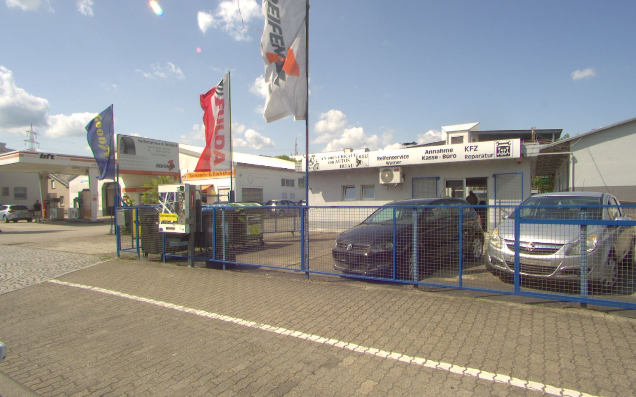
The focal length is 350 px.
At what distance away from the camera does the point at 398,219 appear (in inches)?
212

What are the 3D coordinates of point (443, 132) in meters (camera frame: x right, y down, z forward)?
(27.28, -13.69, 77.12)

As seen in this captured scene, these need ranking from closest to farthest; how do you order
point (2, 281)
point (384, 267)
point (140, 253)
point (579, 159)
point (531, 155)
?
1. point (384, 267)
2. point (2, 281)
3. point (140, 253)
4. point (531, 155)
5. point (579, 159)

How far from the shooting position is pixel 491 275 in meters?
6.35

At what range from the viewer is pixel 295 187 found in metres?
37.6

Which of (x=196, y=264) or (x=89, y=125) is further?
(x=89, y=125)

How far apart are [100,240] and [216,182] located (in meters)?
17.5

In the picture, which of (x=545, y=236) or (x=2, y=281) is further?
(x=2, y=281)

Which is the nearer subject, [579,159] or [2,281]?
[2,281]

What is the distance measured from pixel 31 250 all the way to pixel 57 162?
60.0 ft

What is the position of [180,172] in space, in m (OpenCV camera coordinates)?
(-4.30, -0.79, 11.14)

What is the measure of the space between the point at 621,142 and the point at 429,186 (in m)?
21.7

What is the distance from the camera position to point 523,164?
1264cm

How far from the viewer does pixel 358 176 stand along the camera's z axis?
52.5ft

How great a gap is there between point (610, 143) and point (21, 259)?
34745 millimetres

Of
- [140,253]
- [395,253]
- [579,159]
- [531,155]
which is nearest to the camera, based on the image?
[395,253]

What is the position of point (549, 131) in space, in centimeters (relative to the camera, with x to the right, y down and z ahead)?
(4299, -1197, 6575)

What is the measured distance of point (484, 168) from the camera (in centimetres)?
1332

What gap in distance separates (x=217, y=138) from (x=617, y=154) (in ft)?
95.6

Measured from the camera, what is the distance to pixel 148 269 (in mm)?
7557

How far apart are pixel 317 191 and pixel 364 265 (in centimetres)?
1124

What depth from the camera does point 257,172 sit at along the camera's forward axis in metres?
32.4

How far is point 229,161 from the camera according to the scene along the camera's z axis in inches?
519
